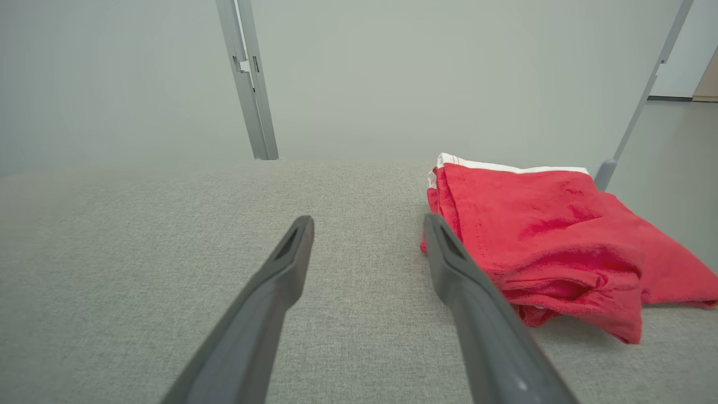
Question: If you stretched a string from the spot at pixel (78, 375) straight to the spot at pixel (528, 174), how long would it be? Report lengths in millimetres. A rough figure will do.
Answer: 398 millimeters

Question: At which pixel can you see the garment, and how far away, in millimetres?
Answer: (549, 235), 209 millimeters

Question: Could you tell me how far apart the spot at pixel (362, 106) and the spot at pixel (419, 198) really are? Report lengths in millimetres. A rough figure will do.
Answer: 442 millimeters

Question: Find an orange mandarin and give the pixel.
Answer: Not in the image

